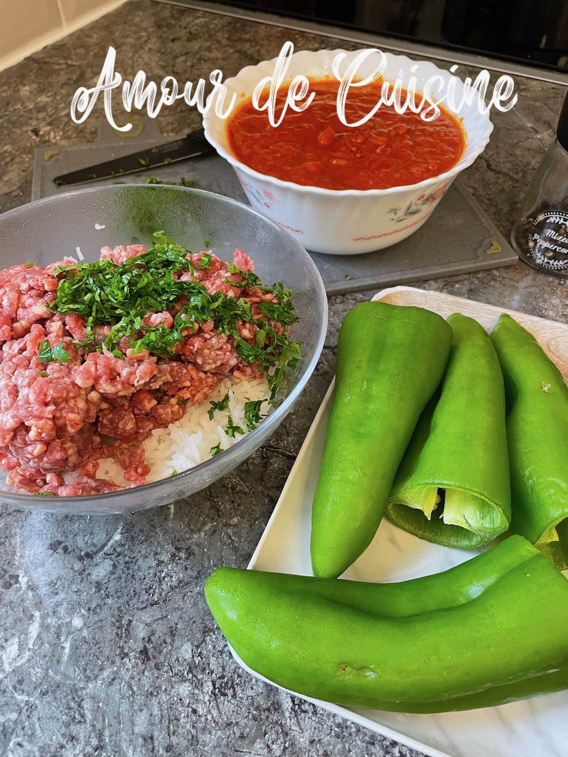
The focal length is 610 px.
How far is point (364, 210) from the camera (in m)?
0.447
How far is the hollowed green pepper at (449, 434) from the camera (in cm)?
31.5
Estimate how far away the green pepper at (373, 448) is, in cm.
32.9
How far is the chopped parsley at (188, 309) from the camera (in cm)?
32.3
